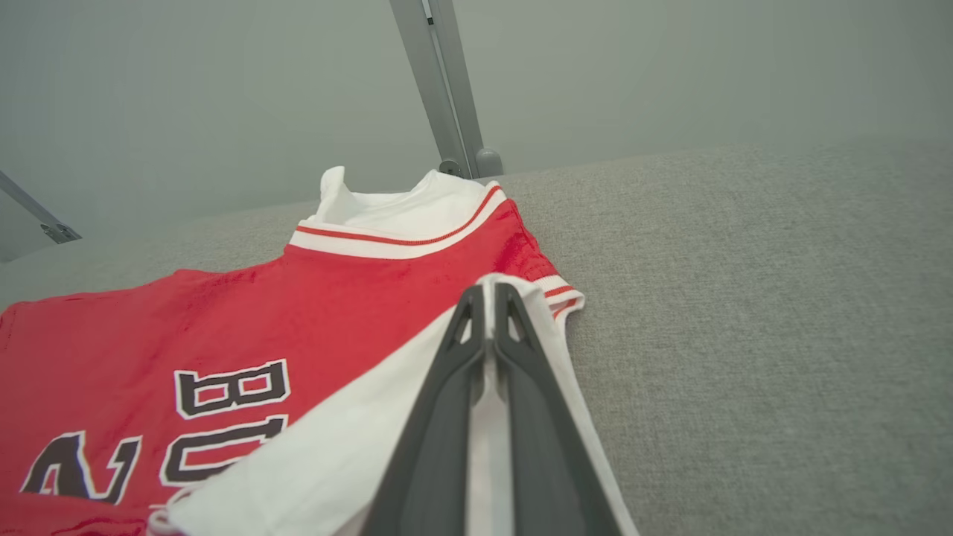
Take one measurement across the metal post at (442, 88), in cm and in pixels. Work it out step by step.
Real span ≈ 6.5 cm
Opposite edges: (420, 95), (469, 80)
Span in pixels = √((469 - 420)² + (95 - 80)²) = 51 px
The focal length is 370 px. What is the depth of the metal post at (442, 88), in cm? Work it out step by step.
Depth = focal length × real span / span in pixels = 370 × 6.5 / 51 = 47.2 cm
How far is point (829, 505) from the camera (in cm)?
10.8
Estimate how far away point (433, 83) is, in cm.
45.5
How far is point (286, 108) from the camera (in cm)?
49.6
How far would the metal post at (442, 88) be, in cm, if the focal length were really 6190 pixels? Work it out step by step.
Depth = focal length × real span / span in pixels = 6190 × 6.5 / 51 = 788.9 cm
